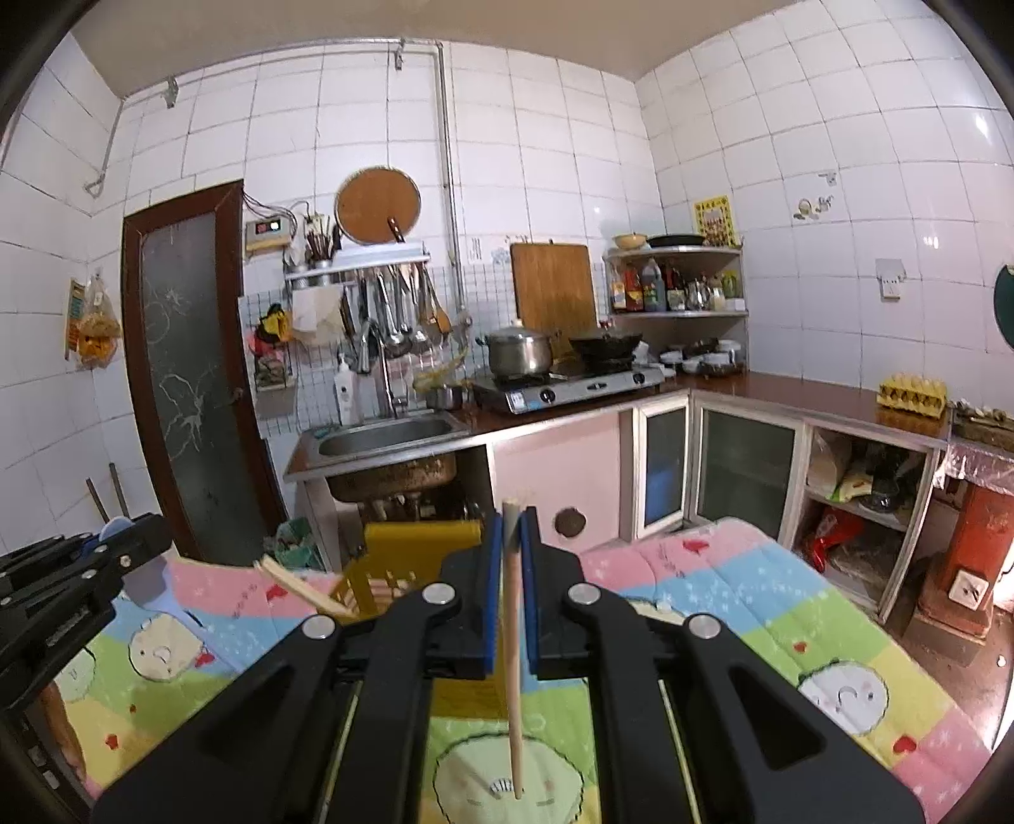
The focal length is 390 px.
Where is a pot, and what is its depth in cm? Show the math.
Position in the image: (519, 353)
Endpoints: (489, 365), (549, 340)
Size in pixels = √((549 - 489)² + (365 - 340)²) = 65 px
Physical size ≈ 24.0 cm
Distance from the camera = focal length · physical size / size in pixels = 390 · 24.0 / 65 = 144.0 cm
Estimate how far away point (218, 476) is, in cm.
136.5
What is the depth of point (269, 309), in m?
1.233
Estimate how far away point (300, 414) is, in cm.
146.2
